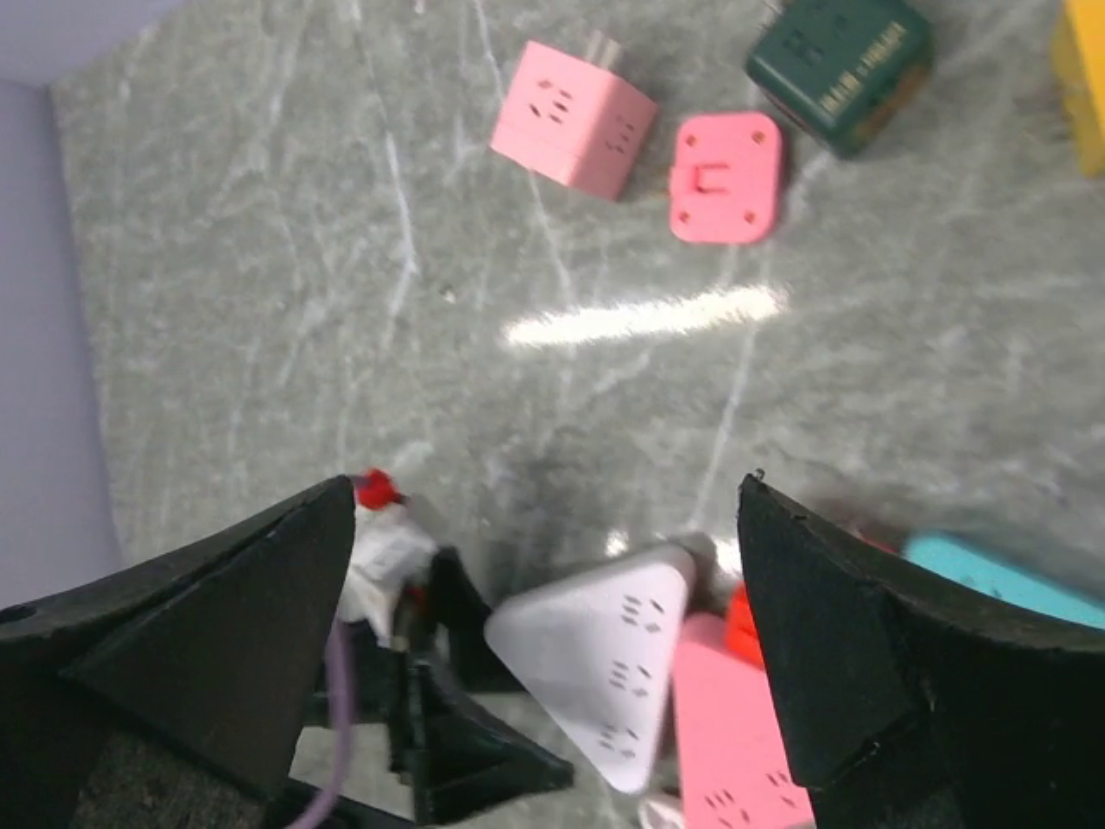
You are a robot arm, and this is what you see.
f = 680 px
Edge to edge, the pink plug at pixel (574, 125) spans 76 mm.
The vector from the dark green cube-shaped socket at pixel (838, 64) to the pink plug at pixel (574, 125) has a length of 126 mm.
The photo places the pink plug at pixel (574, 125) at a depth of 344 mm.
